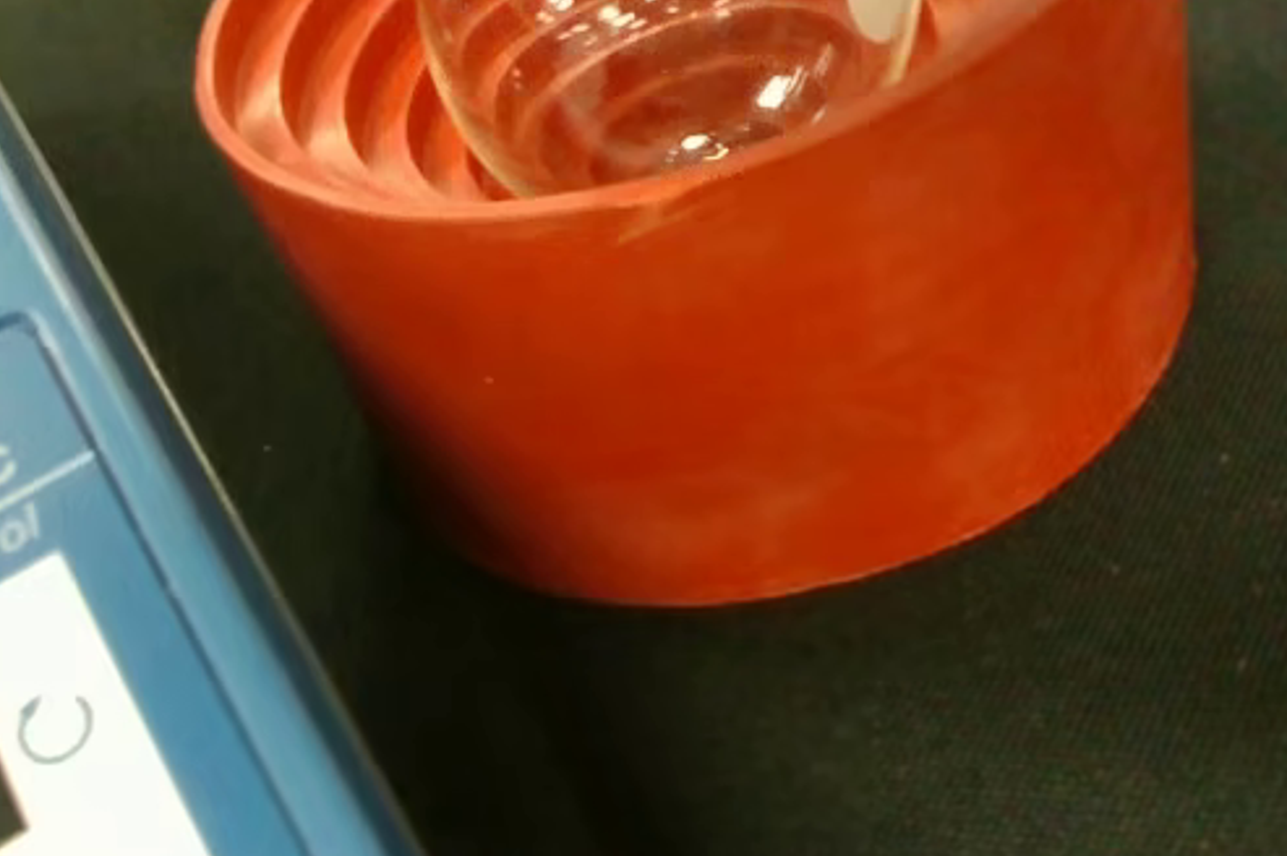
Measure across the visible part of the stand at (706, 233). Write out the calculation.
True span ≈ 8.6 cm
Endpoints: (289, 267), (1192, 195)
Span in the image = √((1192 - 289)² + (267 - 195)²) = 906 px
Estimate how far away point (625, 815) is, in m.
0.139
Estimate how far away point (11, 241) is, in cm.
11.9
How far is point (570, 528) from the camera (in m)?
0.150
